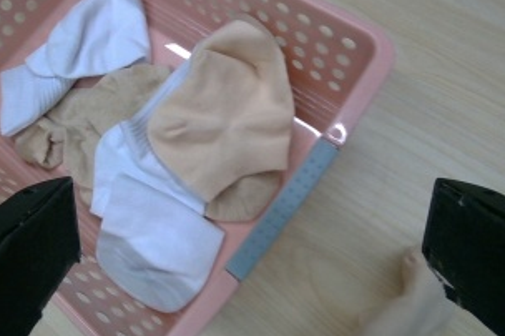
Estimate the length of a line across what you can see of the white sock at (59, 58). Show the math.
Real size ≈ 13.6 cm
Edges: (1, 91), (142, 13)
Size in the image = sqrt((142 - 1)^2 + (91 - 13)^2) = 161 px
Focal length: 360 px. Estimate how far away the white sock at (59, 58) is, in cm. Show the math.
Depth = focal length * real size / size in the image = 360 * 13.6 / 161 = 30.4 cm
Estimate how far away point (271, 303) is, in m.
0.237
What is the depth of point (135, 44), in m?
0.293
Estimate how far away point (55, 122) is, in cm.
28.7
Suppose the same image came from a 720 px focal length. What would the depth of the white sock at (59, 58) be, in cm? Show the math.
Depth = focal length * real size / size in the image = 720 * 13.6 / 161 = 60.8 cm
